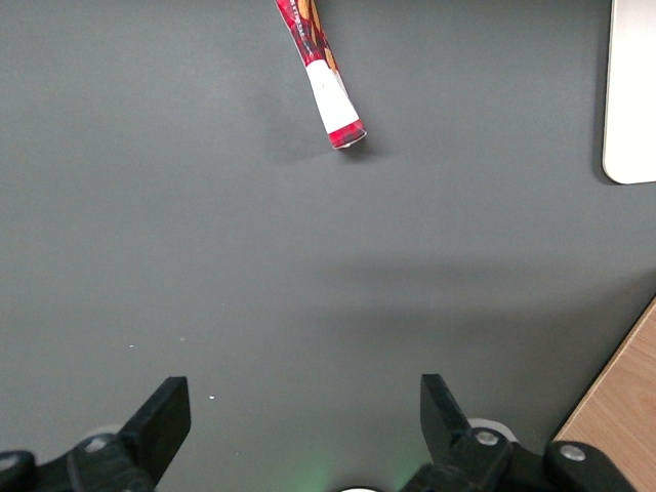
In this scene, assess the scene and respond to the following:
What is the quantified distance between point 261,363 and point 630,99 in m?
0.63

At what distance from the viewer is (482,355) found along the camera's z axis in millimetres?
610

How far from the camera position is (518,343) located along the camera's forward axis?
1.982 feet

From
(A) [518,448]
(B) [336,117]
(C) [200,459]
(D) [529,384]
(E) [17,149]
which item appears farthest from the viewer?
(C) [200,459]

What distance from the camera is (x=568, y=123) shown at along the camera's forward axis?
52.8 cm

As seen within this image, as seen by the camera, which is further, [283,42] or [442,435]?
[283,42]

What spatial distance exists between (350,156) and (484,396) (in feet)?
1.40

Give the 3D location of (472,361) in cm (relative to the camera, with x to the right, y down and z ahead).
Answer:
(21.8, 17.0, 61.3)

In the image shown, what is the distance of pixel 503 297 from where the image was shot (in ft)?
1.93

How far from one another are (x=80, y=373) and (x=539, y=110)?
78.9 cm

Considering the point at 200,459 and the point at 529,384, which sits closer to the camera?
the point at 529,384

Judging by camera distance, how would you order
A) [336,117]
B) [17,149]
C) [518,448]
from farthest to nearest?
[17,149], [336,117], [518,448]

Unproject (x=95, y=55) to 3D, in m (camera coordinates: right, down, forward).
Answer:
(-0.311, -0.259, 0.523)

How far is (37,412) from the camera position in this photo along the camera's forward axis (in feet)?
2.15

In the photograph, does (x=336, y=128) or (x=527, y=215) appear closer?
(x=336, y=128)

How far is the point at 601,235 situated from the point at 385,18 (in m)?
0.42

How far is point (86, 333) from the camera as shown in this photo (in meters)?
0.62

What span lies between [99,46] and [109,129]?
105mm

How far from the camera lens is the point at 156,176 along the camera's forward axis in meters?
0.56

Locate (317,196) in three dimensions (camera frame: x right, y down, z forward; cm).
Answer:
(-1.9, -7.7, 55.9)

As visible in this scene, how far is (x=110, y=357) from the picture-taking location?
0.63 m

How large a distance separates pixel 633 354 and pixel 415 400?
319 mm

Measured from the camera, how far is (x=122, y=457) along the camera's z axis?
9.7cm
